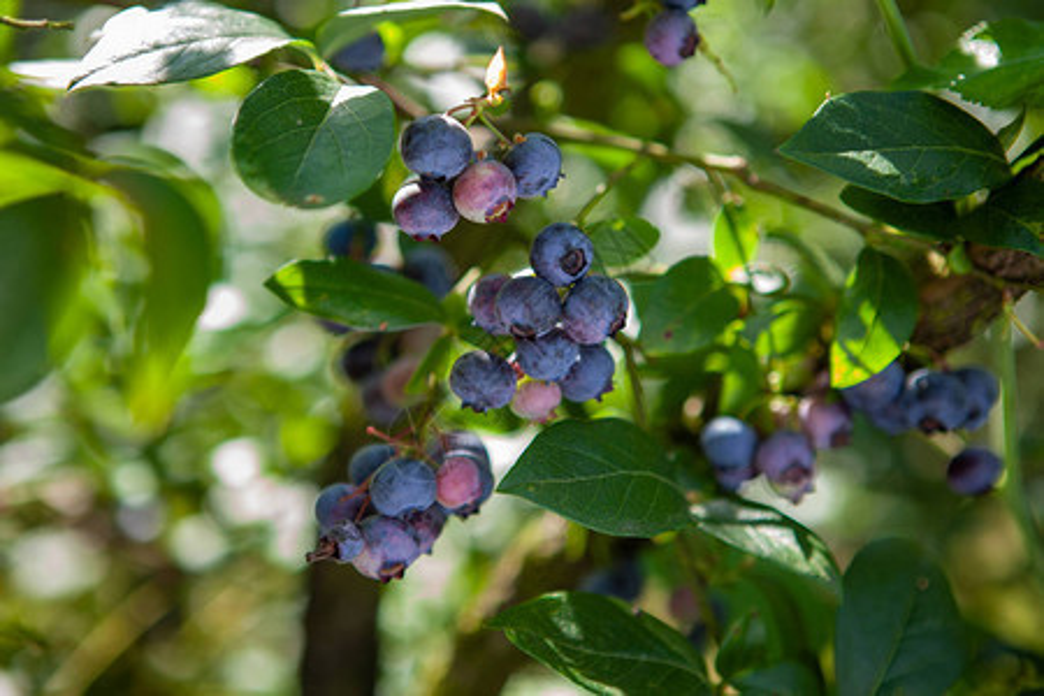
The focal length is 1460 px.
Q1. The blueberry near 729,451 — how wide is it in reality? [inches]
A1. 0.6 inches

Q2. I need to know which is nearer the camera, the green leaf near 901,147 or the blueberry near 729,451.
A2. the green leaf

